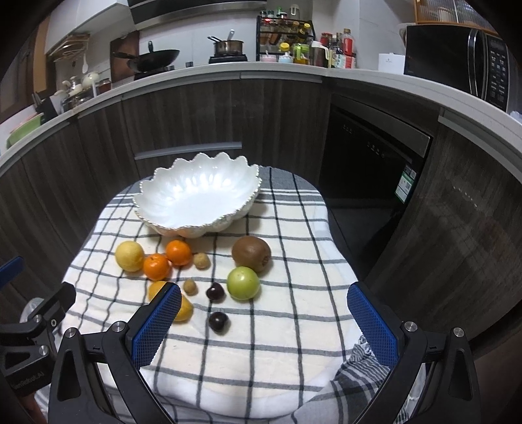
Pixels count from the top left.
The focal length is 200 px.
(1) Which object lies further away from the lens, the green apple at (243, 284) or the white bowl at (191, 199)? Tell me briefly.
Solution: I'd go with the white bowl.
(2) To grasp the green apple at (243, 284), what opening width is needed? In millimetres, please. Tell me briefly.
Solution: Best guess: 45 mm.
